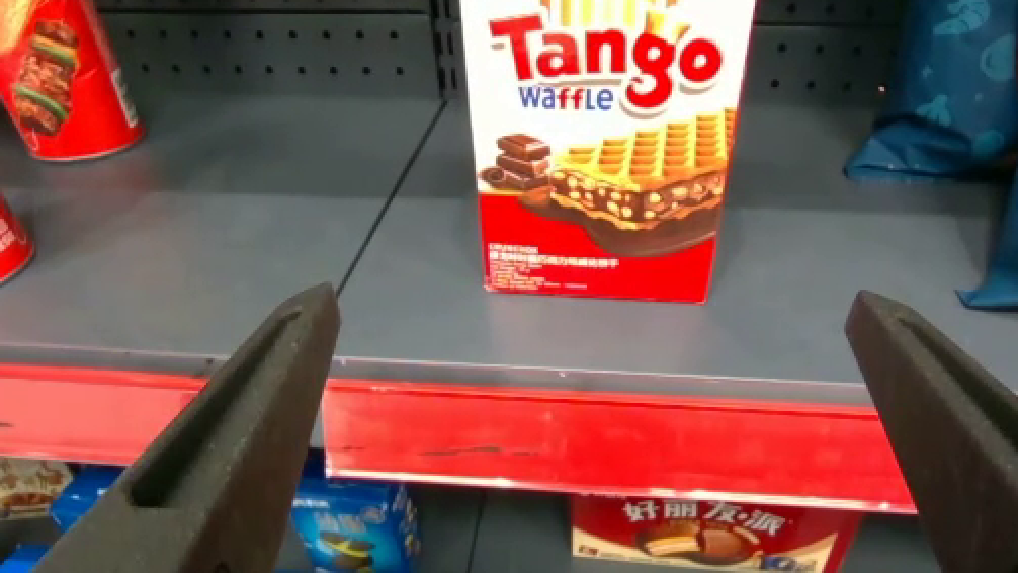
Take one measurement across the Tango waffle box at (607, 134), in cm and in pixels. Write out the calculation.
Actual span ~ 10.8 cm
Endpoints: (472, 134), (733, 134)
Span in pixels = 733 - 472 = 261 px
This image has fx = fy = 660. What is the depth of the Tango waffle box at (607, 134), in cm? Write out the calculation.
Distance = focal length * actual span / span in pixels = 660 * 10.8 / 261 = 27.3 cm
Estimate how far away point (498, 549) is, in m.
0.67
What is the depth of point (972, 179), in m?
0.39
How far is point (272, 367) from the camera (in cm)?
9.8
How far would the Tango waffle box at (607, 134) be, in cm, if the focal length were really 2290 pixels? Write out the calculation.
Distance = focal length * actual span / span in pixels = 2290 * 10.8 / 261 = 94.8 cm
